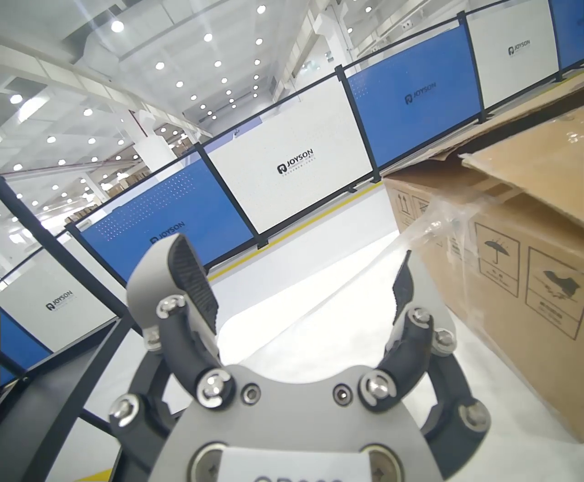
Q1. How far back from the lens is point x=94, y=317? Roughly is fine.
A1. It's 217 cm away.

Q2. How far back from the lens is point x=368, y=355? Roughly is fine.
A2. It's 26 cm away.

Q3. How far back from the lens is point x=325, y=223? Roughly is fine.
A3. It's 217 cm away.

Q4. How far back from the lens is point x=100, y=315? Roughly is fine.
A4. It's 217 cm away.

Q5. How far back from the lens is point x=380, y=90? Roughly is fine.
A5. It's 215 cm away.

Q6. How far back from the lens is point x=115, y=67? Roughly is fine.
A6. It's 327 cm away.

